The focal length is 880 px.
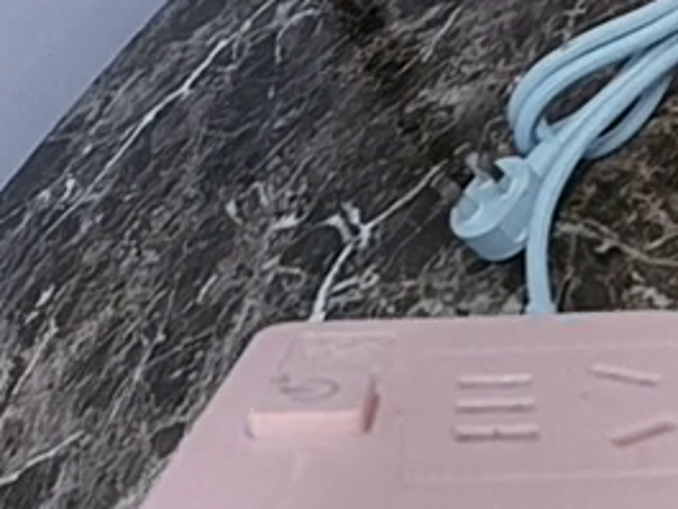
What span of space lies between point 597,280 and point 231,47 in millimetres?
364

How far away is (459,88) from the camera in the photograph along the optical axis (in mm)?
406

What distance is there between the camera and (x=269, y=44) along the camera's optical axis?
1.807 ft

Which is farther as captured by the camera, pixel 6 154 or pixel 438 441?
pixel 6 154

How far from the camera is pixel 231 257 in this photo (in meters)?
0.405

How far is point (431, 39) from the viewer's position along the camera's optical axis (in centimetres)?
45.1

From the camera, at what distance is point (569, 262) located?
296 mm

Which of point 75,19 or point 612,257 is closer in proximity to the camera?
point 612,257

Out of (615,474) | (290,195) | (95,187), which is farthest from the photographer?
(95,187)

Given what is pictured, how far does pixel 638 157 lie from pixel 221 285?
18.9 cm

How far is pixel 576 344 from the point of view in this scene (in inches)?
3.89

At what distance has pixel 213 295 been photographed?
1.281ft

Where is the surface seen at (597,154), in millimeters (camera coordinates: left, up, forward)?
(-97, 39, 322)

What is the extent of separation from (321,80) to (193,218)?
0.348 ft

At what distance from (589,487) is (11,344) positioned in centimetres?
44.3

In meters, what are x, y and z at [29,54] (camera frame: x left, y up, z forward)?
(0.249, 0.158, 0.663)

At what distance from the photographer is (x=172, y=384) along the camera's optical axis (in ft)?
1.192

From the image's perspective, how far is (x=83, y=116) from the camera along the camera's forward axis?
63.3 centimetres

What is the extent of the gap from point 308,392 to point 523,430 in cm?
2.3

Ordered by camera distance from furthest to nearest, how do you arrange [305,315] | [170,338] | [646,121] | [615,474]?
[170,338]
[305,315]
[646,121]
[615,474]

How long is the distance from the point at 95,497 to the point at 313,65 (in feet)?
0.889

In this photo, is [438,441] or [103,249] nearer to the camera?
[438,441]

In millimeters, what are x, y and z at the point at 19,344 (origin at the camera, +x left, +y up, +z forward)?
(175, -47, 458)
